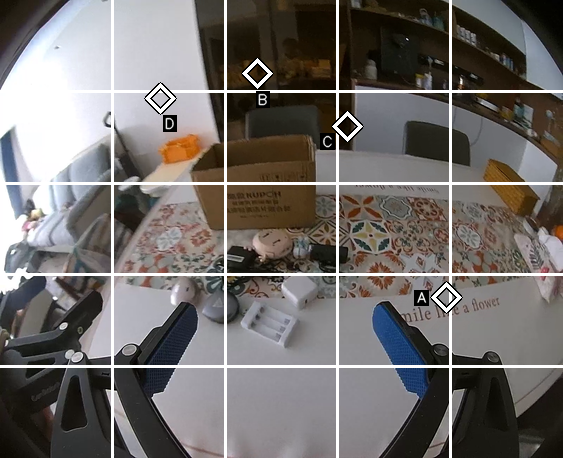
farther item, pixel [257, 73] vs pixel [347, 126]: pixel [347, 126]
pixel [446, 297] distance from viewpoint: 30.0 cm
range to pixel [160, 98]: 128.7 cm
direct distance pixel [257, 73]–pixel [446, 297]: 137.6 cm
